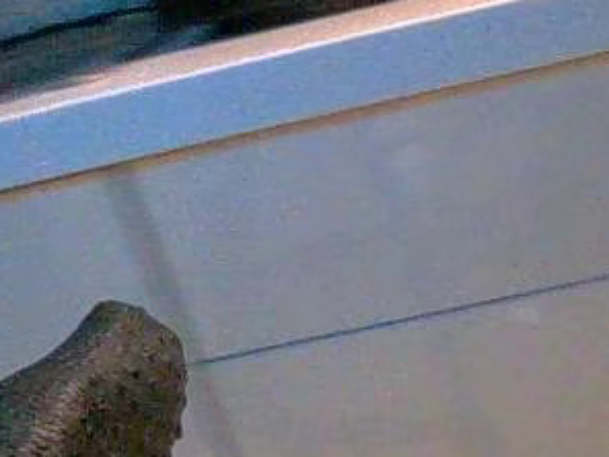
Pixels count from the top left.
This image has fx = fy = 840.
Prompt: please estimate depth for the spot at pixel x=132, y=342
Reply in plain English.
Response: 91 mm, roughly.

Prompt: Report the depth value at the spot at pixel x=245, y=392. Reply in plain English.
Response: Its depth is about 526 mm.

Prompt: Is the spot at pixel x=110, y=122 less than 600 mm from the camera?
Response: Yep.

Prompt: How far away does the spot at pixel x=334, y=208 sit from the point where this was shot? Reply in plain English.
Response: I'd estimate 476 mm.

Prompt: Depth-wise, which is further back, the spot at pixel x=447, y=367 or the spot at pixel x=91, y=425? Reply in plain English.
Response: The spot at pixel x=447, y=367 is more distant.

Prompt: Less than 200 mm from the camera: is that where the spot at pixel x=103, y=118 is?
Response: Nope.

